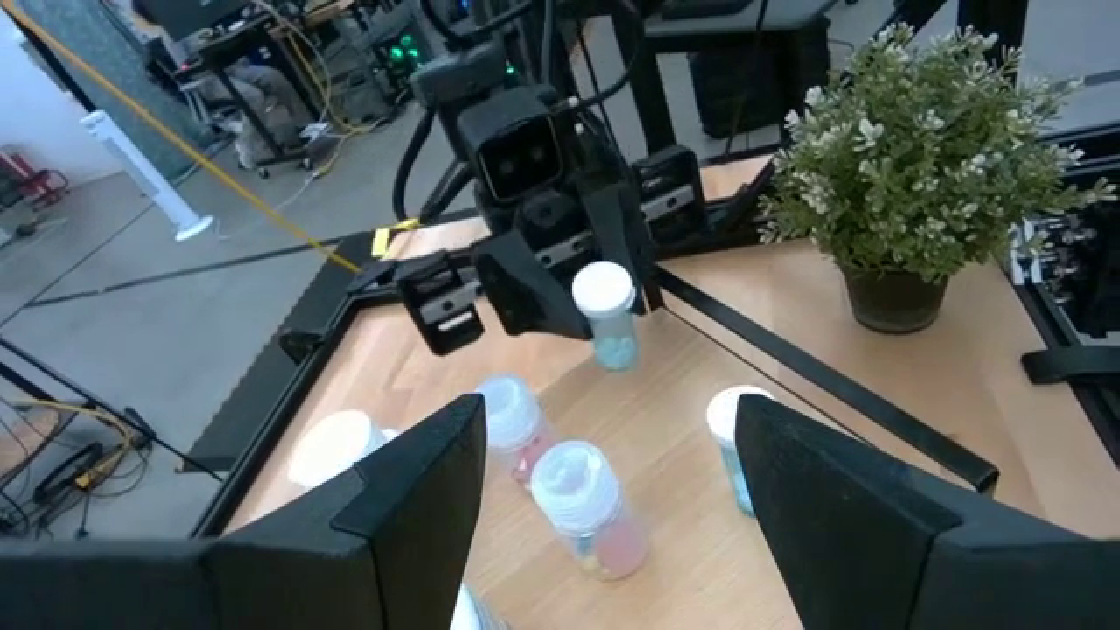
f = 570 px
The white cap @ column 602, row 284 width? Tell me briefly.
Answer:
Approximately 0.026m.
